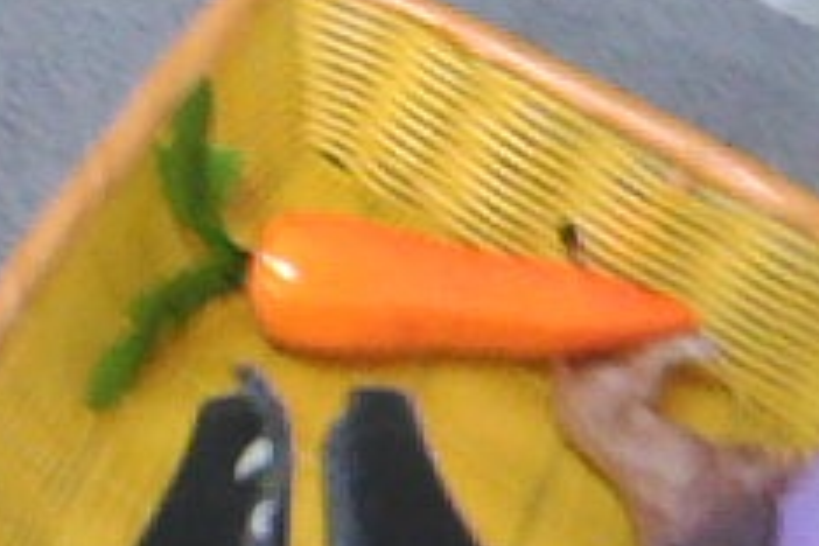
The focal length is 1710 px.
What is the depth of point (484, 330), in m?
0.512
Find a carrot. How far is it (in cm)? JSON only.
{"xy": [365, 288], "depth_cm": 50.1}
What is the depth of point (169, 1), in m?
0.612
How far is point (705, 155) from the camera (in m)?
0.525
